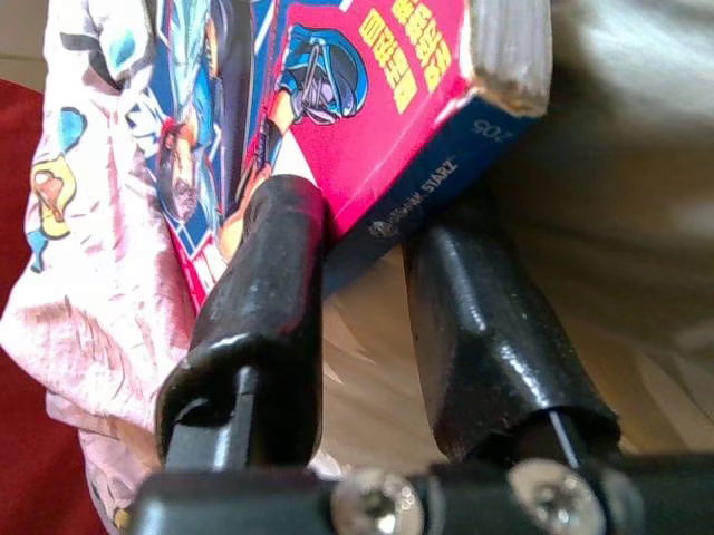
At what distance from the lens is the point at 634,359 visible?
0.276 feet

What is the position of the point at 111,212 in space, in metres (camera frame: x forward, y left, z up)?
(0.236, 0.129, 0.028)

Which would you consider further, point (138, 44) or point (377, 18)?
point (138, 44)

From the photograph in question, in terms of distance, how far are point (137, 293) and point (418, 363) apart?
17.9cm

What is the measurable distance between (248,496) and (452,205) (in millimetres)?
49

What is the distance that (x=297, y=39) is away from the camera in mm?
97

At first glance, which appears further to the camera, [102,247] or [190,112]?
[102,247]

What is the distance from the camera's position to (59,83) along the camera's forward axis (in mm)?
282

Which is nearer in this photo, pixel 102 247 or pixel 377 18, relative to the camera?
pixel 377 18

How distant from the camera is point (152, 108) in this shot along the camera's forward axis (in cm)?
23.9

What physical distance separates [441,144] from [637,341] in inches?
2.21

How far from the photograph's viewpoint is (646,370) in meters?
0.085

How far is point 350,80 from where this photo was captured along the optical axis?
0.262ft

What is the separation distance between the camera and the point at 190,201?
0.201 meters

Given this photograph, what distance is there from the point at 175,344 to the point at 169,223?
0.061 meters

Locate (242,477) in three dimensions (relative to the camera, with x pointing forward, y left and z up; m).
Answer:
(0.051, 0.013, -0.025)

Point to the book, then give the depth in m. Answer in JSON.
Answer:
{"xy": [368, 100], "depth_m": 0.074}

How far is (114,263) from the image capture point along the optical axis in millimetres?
226
